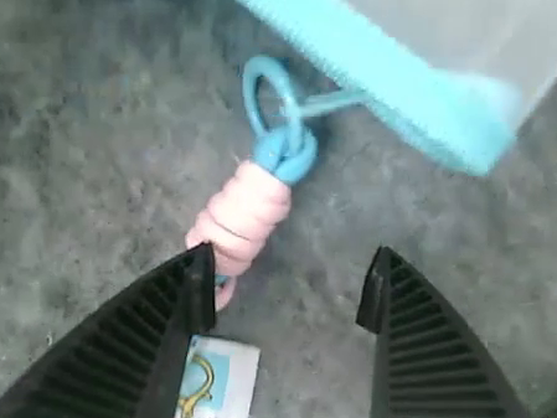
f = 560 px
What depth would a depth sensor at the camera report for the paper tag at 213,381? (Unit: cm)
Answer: approximately 14.4 cm
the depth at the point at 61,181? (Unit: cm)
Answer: approximately 12.7 cm
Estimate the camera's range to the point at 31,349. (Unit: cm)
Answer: approximately 13.6 cm
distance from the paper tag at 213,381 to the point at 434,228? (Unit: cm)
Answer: approximately 6.7 cm
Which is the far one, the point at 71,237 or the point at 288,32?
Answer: the point at 71,237
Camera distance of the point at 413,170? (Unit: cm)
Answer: approximately 13.8 cm
